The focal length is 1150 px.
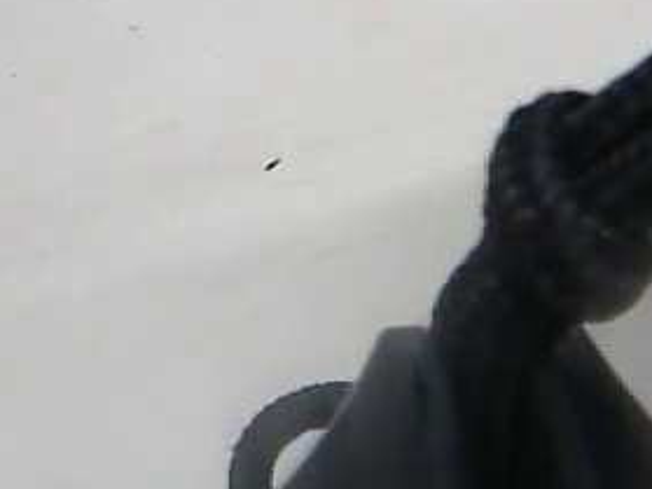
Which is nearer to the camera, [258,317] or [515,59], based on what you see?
[258,317]

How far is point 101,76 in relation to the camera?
334 millimetres

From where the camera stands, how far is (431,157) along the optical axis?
330 mm

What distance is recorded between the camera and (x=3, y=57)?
0.33 metres

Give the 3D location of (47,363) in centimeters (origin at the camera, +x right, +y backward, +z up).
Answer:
(-6.5, -28.7, -2.8)

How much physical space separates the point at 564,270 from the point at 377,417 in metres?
0.02

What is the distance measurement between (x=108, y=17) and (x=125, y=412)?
0.12m

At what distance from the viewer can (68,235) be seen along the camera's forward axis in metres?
0.31

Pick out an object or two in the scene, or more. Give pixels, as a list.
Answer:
- small knot [552, 221]

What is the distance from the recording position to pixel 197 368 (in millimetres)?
289

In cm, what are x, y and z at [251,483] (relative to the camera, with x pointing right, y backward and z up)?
(-1.7, -27.6, -5.5)

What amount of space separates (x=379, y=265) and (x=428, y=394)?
8.03 inches

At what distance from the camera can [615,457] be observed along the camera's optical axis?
8.9cm

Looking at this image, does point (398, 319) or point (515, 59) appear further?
point (515, 59)

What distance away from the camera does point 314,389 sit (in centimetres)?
29.0

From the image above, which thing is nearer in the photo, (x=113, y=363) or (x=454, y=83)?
(x=113, y=363)

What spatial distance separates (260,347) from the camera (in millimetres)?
294

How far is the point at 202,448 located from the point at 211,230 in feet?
0.20
